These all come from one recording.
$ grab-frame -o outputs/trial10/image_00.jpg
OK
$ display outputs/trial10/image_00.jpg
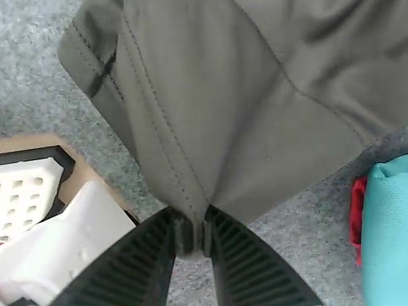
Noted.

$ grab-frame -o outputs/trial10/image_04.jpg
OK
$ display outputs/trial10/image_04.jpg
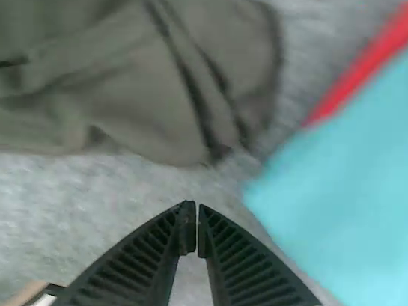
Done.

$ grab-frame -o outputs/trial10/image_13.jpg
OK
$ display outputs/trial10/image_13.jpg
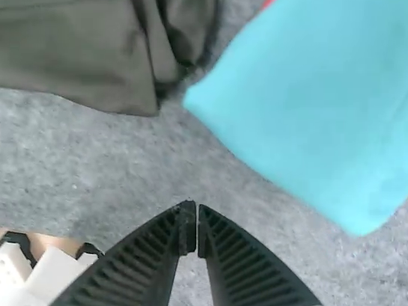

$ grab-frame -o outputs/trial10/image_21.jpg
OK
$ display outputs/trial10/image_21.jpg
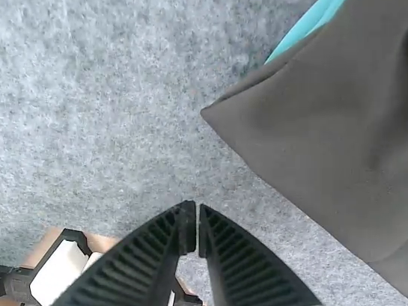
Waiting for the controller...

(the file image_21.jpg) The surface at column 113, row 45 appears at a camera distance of 7 inches.
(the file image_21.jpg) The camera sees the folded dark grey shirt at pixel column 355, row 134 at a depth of 6 inches.
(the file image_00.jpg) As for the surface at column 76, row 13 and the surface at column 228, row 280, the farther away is the surface at column 76, row 13.
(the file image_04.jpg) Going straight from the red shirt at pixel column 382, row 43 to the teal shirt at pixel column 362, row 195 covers 4 inches.
